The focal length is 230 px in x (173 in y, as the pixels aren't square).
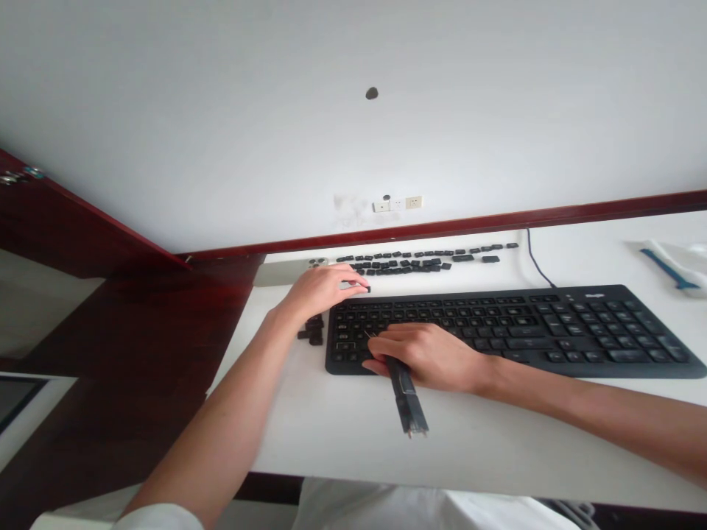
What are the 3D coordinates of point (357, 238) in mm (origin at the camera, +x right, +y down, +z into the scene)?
(26, -245, 1617)

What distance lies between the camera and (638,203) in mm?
1247

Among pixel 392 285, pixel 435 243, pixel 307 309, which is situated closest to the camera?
pixel 307 309

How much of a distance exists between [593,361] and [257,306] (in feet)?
1.64

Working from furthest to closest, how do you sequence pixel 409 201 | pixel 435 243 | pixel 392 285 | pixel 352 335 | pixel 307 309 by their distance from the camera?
pixel 409 201 > pixel 435 243 > pixel 392 285 > pixel 352 335 > pixel 307 309

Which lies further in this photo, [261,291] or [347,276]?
[261,291]

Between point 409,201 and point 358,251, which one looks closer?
point 358,251

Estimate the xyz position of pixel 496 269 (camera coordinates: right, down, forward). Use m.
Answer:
(0.246, 0.011, 0.399)

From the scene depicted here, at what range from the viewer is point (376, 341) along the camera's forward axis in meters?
0.28

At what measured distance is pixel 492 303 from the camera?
0.35 meters

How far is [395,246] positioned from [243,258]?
1.45 m

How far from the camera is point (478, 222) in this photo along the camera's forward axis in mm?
1326

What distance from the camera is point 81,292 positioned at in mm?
1906

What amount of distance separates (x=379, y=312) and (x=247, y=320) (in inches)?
9.87

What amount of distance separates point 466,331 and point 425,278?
0.425 ft

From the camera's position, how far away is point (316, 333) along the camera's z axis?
14.44 inches

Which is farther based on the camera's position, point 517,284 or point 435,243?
point 435,243

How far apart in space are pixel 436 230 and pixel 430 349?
1.34m

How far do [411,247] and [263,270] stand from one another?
1.071 ft

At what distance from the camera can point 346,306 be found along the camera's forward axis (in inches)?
15.26

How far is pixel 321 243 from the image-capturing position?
1.63 metres

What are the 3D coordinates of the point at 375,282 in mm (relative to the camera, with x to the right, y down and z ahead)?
(40, 43, 421)

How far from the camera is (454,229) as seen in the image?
56.28 inches
